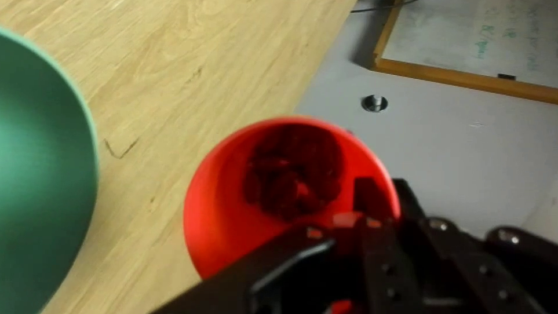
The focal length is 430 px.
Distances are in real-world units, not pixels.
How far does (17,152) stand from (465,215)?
103.5 centimetres

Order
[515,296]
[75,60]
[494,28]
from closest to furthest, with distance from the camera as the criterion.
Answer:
1. [515,296]
2. [75,60]
3. [494,28]

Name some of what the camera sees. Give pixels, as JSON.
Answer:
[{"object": "red cup", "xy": [223, 212]}]

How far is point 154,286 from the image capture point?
467 mm

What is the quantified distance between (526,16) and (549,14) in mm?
75

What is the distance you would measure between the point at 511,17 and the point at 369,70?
1.741 ft

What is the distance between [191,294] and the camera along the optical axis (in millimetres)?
95

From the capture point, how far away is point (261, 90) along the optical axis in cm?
61.8

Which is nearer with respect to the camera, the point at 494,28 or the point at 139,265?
the point at 139,265

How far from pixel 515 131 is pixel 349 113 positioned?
47.1 cm

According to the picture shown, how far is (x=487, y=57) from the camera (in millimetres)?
1346

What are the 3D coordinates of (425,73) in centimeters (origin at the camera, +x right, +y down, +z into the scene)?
(46.6, -26.4, 134.1)

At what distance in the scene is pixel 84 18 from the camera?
0.973 ft

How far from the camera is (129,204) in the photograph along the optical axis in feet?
1.283

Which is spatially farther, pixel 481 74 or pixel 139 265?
pixel 481 74

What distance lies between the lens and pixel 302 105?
1.366m

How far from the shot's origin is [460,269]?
0.096m

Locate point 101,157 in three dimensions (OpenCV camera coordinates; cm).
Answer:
(-14.0, 0.1, 34.3)
